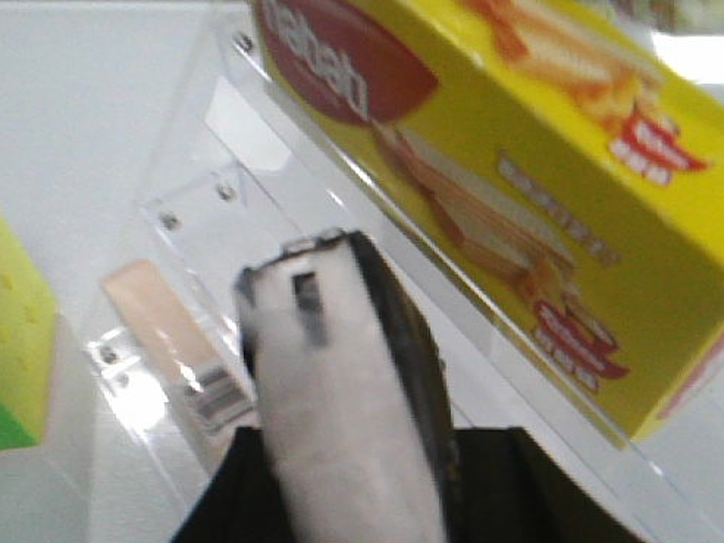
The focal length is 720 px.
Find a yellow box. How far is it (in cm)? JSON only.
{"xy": [614, 209], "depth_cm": 16.5}
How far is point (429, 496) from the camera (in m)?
0.092
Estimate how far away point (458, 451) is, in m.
0.107
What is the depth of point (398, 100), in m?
0.215
